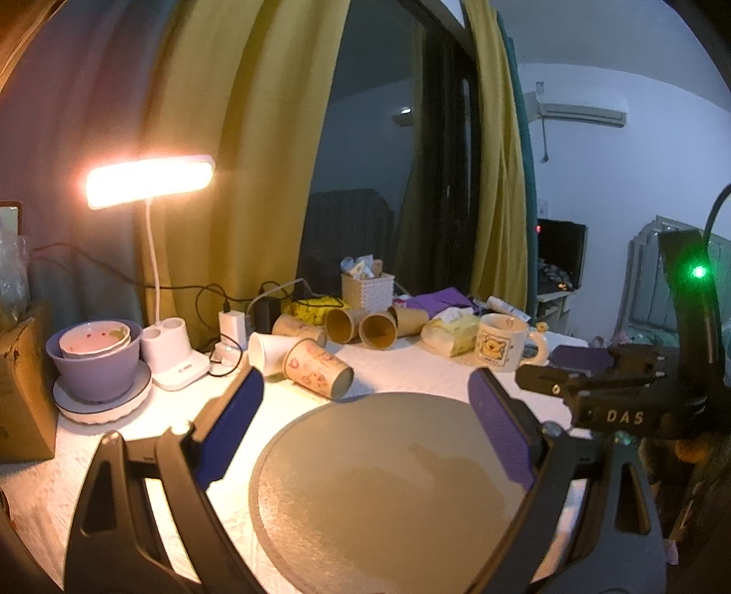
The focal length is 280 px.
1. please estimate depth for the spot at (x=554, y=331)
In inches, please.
Roughly 59.1 in
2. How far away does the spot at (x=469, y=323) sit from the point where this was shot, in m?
Roughly 0.545 m
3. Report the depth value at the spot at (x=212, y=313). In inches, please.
Roughly 17.7 in
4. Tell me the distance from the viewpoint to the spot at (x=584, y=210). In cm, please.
Roughly 160.6 cm
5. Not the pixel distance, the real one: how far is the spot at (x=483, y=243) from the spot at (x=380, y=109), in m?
Roughly 0.729 m
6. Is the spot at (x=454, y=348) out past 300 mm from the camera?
Yes
